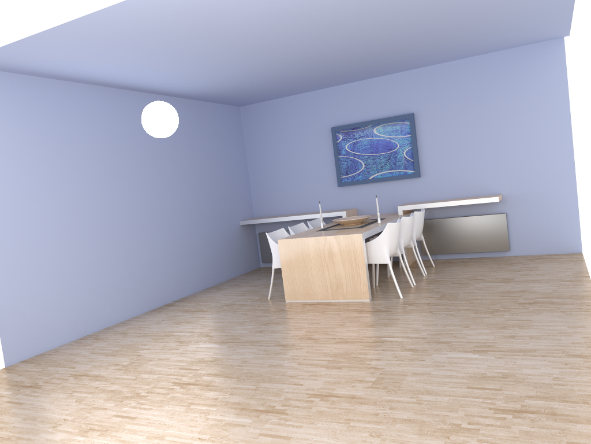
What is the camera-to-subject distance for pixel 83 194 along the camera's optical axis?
5525mm

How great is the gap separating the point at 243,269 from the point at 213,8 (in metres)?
4.94

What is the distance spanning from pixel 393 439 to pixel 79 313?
395cm

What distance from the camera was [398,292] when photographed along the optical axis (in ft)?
17.5

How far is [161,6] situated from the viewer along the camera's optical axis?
3.69 meters

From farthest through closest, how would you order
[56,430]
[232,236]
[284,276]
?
[232,236], [284,276], [56,430]

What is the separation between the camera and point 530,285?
5199mm

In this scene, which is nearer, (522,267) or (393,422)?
(393,422)

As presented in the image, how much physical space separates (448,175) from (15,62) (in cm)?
534

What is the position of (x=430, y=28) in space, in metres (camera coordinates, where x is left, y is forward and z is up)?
(-1.36, 5.17, 1.95)

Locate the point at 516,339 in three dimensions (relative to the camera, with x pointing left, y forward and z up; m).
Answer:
(-1.60, 3.71, -0.85)

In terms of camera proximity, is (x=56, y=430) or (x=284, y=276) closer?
(x=56, y=430)

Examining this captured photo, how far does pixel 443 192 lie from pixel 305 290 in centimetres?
273

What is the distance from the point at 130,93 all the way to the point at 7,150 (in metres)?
1.86

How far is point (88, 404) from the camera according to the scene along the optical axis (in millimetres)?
3484

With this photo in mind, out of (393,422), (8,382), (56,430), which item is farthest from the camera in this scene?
(8,382)

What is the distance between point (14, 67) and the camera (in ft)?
15.5

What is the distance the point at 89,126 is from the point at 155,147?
1.05 metres

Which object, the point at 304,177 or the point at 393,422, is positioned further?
the point at 304,177

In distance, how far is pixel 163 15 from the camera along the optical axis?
3.88 metres

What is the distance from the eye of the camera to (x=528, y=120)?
6596 mm

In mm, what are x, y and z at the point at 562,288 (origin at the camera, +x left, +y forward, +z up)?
(-2575, 4937, -638)

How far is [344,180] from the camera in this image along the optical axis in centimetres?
774
